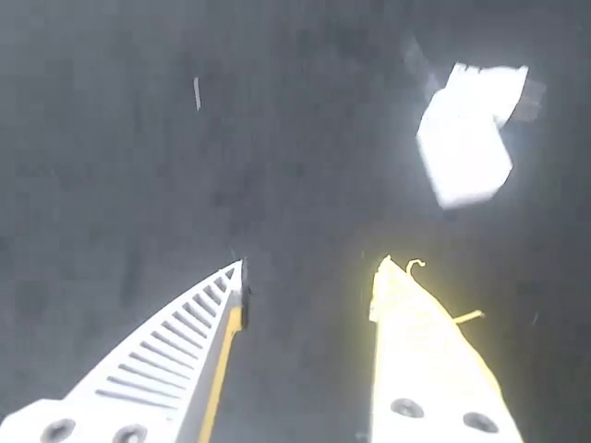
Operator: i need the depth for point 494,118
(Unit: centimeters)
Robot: Roughly 24.2 cm from the viewpoint.
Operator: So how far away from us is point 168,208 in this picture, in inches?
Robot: Approximately 8.8 in.
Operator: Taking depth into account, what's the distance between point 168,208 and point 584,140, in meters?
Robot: I'd say 0.236 m.
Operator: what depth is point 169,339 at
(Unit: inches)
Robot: It's about 3.6 in away.
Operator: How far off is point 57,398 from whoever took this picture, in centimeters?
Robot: Approximately 19.4 cm.
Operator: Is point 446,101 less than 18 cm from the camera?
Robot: No.
